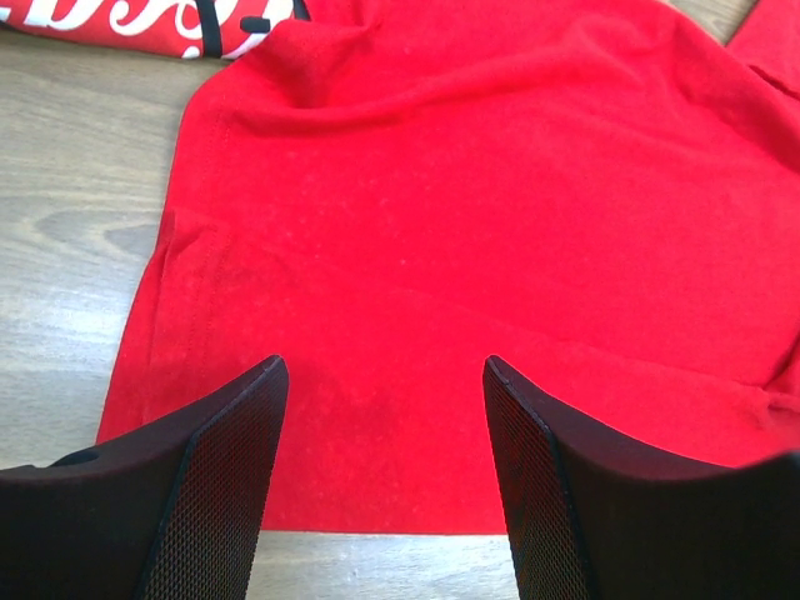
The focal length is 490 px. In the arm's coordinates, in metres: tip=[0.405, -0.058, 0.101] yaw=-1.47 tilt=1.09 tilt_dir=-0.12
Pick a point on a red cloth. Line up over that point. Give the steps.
Red cloth: at (420, 188)
Going straight down, the gripper lands at: (320, 375)
Error right in the picture ≈ 0.048 m
Error up in the picture ≈ 0.097 m
Picture right, in the arm's axes = (cos(yaw), sin(yaw)) = (cos(-1.47), sin(-1.47)) = (0.101, -0.995)
Picture up, in the arm's axes = (-sin(yaw), cos(yaw)) = (0.995, 0.101)
Move = error right · picture right + error up · picture up = 0.048 · (0.101, -0.995) + 0.097 · (0.995, 0.101) = (0.101, -0.038) m
New position = tip + move = (0.405, -0.058) + (0.101, -0.038) = (0.506, -0.096) m
Distance to move = √(0.101² + (-0.038)²) = 0.108 m
Lined up before moving (within 0.02 m)? 0.108 ≥ 0.02, so no
